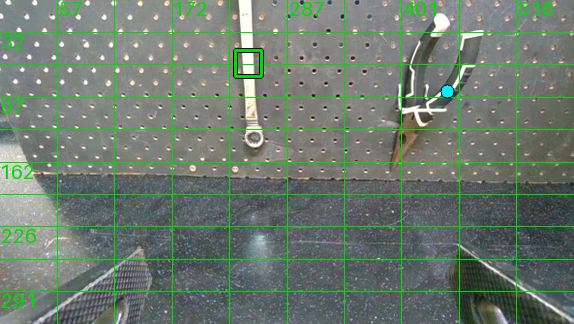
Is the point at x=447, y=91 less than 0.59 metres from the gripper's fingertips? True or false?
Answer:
True
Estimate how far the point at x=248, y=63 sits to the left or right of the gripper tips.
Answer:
0.060 metres left or so.
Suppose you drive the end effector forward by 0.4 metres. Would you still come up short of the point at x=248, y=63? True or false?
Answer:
False
